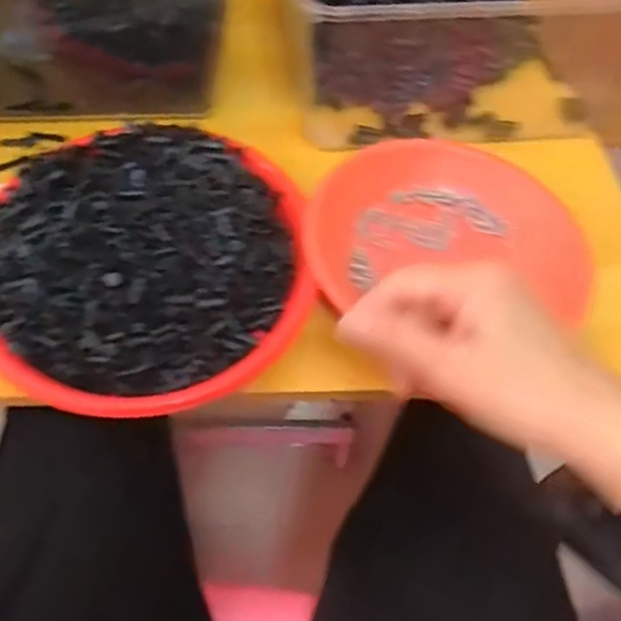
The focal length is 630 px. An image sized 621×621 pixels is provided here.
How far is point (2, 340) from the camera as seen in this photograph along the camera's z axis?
0.38m

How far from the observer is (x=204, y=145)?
18.51 inches

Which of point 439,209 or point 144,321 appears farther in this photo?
point 439,209

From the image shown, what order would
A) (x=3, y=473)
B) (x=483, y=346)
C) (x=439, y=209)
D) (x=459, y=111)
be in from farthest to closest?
(x=459, y=111), (x=439, y=209), (x=3, y=473), (x=483, y=346)

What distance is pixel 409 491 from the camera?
0.52 metres

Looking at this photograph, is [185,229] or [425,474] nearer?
[185,229]

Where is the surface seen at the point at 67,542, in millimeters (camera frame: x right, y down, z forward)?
(-150, 142, 392)

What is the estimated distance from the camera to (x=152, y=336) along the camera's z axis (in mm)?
388

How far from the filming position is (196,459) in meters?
0.91

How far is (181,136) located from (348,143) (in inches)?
5.80

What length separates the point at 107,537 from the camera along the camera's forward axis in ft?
1.30

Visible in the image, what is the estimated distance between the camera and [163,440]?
1.361 ft

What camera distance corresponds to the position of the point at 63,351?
0.38 m

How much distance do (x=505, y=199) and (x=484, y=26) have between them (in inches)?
8.61

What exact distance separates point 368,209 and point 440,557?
26.5 cm

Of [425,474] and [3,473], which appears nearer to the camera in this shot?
[3,473]

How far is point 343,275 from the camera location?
43.8 cm

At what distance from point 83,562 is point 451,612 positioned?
0.879ft

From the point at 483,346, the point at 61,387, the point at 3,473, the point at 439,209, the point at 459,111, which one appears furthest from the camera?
the point at 459,111

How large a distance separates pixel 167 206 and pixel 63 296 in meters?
0.10

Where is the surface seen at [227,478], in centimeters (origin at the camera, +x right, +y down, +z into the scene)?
(-12.1, 24.0, 92.8)

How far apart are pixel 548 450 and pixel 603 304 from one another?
0.25m

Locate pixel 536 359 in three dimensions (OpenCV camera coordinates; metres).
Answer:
(0.092, 0.019, 0.273)
